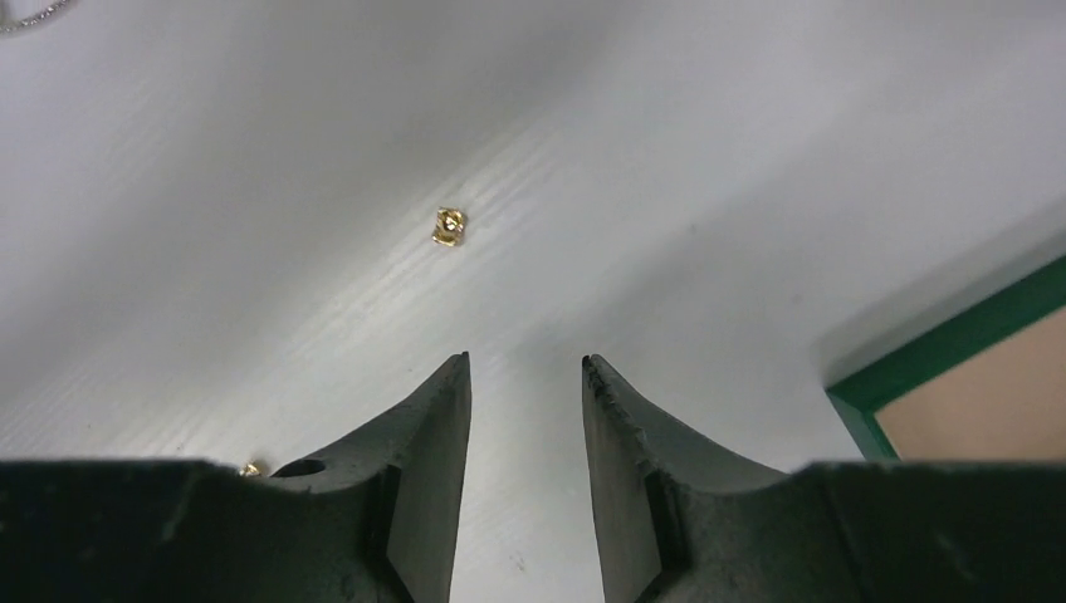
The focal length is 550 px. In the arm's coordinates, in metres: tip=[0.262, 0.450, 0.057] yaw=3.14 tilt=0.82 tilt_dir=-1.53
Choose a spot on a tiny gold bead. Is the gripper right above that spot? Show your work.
Tiny gold bead: at (449, 216)
Going straight down, the gripper lands at: (532, 342)
Offset right in the image ≈ -0.029 m
Offset up in the image ≈ 0.045 m
Image right, in the arm's axes = (cos(yaw), sin(yaw)) = (cos(3.14), sin(3.14)) = (-1.000, 0.002)
Image up, in the arm's axes = (-sin(yaw), cos(yaw)) = (-0.002, -1.000)
Move = offset right × image right + offset up × image up = -0.029 × (-1.000, 0.002) + 0.045 × (-0.002, -1.000) = (0.029, -0.045) m
New position = tip + move = (0.262, 0.450) + (0.029, -0.045) = (0.291, 0.405) m
Distance to move = √(0.029² + (-0.045)²) = 0.054 m
Lined up (within 0.02 m)? 0.054 ≥ 0.02, so no
